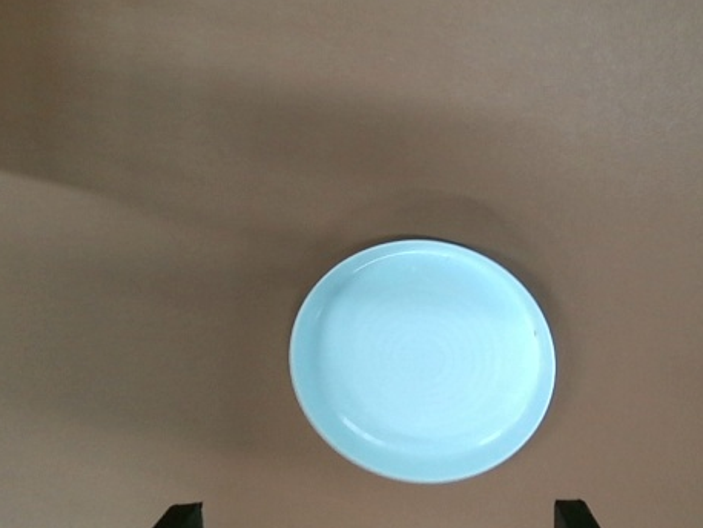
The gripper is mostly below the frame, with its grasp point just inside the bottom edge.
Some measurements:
Is the fingertip distance to the plate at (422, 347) shorter than 40 cm?
=> Yep.
